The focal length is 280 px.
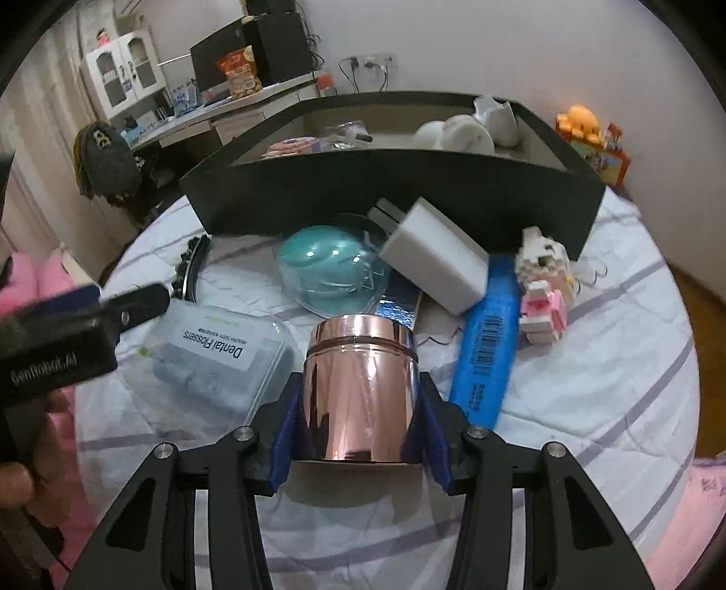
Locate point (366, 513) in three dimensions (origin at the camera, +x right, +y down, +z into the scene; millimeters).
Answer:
(3, 78, 88)

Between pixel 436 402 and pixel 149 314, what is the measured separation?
13.5 centimetres

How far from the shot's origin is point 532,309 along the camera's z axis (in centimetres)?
10.8

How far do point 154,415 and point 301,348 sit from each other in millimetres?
99

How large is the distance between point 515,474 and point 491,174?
0.12 metres

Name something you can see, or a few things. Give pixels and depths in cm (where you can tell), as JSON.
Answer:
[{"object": "tin", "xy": [360, 386], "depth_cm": 8.9}, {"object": "box wall", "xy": [408, 191], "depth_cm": 13.4}, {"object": "quilt", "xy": [590, 408]}]

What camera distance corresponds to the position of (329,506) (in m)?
0.09

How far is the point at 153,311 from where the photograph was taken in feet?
0.37

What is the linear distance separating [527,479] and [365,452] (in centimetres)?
5.1

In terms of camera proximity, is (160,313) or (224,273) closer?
(160,313)

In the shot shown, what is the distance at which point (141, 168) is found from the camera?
3.701 ft

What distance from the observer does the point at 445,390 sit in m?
0.11

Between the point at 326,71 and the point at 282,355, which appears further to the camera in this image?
the point at 326,71

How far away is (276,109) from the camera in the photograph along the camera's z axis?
2.884 ft

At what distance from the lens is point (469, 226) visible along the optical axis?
0.14 metres

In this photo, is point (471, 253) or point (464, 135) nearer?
point (471, 253)

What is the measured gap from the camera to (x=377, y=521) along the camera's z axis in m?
0.09

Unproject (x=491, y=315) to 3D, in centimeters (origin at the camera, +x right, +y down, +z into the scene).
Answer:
(6.0, 0.2, 11.7)
